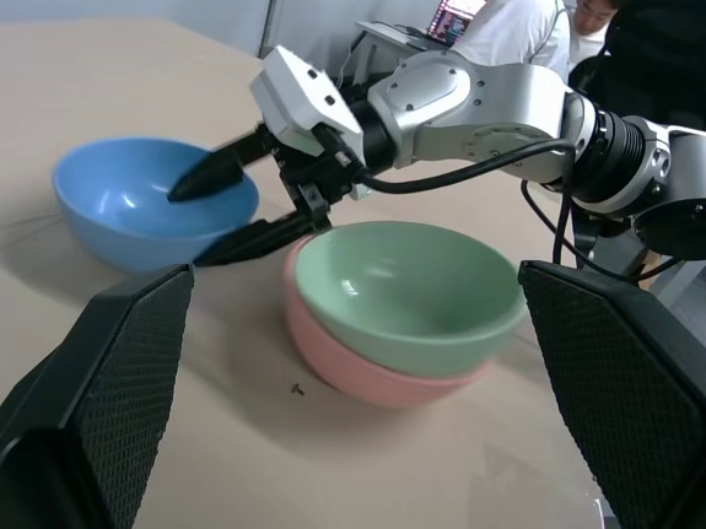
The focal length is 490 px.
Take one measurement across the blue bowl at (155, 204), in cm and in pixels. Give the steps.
True size ≈ 12.3 cm
Endpoints: (60, 204), (257, 204)
Apparent size = 257 − 60 = 197 px
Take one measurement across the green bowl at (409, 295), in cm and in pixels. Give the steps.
True size ≈ 12.4 cm
Endpoints: (297, 258), (513, 330)
Apparent size = √((513 − 297)² + (330 − 258)²) = 228 px
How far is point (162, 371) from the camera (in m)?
0.084
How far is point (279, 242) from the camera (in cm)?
29.3
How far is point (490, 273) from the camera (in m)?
0.307
